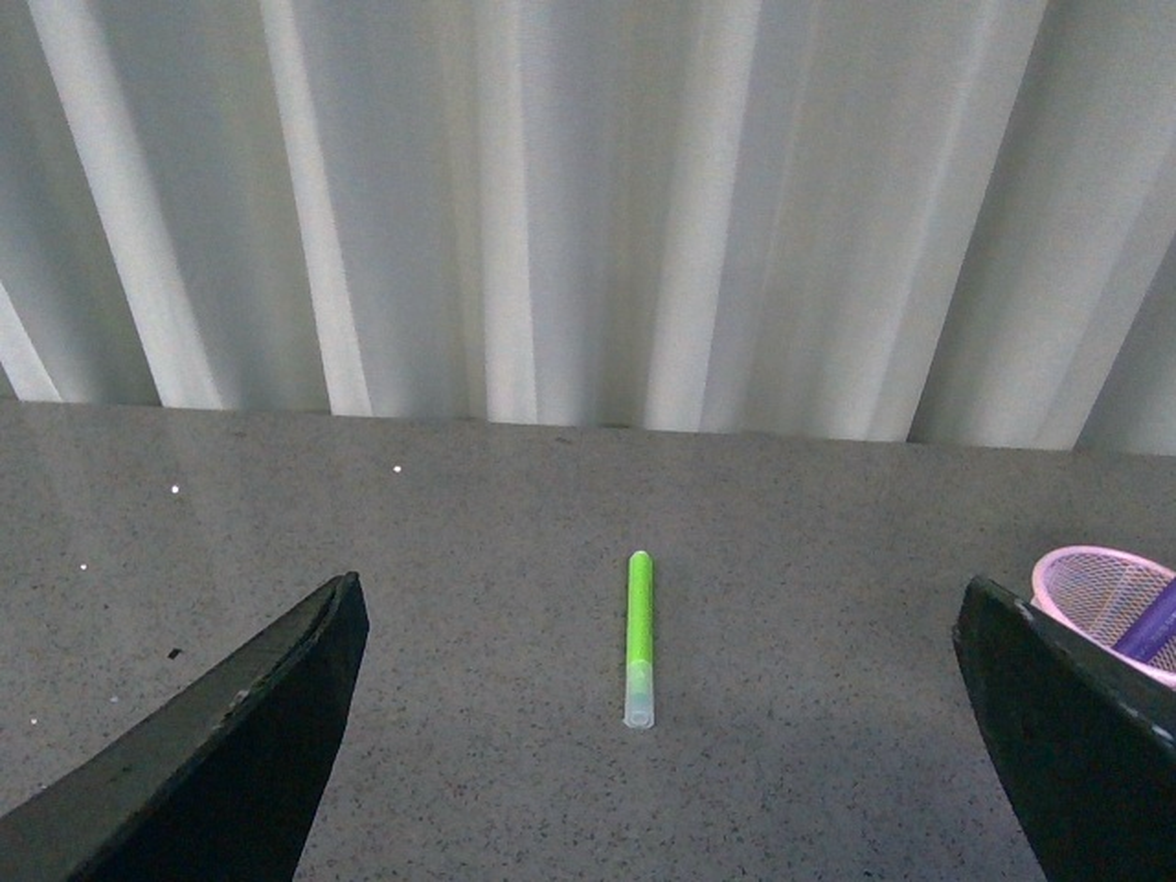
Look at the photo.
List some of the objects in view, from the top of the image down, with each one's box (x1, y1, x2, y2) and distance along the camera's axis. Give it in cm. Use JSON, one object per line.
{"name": "pink mesh basket", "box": [1033, 546, 1176, 689], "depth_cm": 40.2}
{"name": "green marker", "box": [625, 551, 654, 729], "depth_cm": 43.6}
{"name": "purple marker", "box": [1114, 579, 1176, 663], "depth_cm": 36.3}

